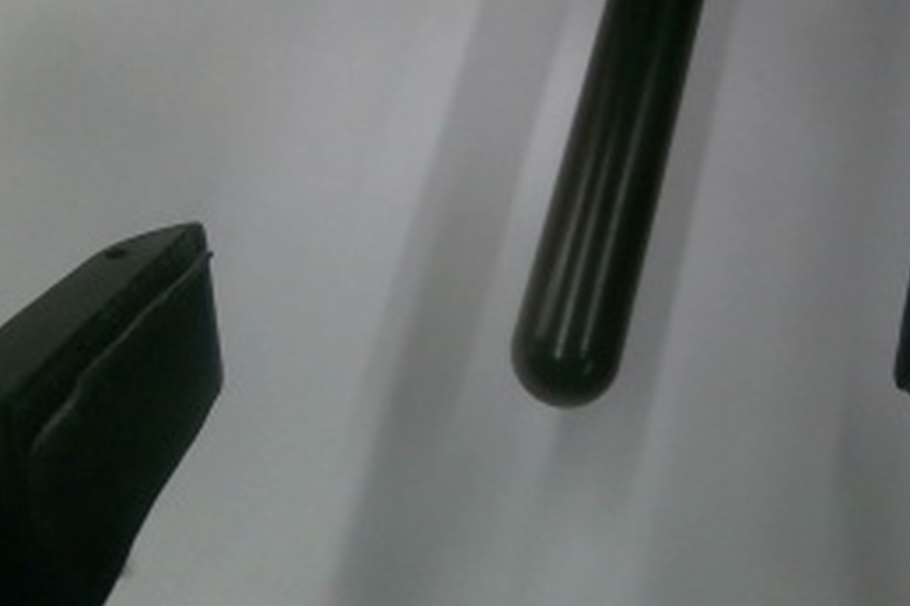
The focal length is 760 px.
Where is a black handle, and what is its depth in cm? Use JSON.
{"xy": [600, 222], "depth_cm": 11.3}
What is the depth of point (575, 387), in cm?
10.9
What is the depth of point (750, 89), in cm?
17.6
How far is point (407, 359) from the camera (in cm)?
15.9
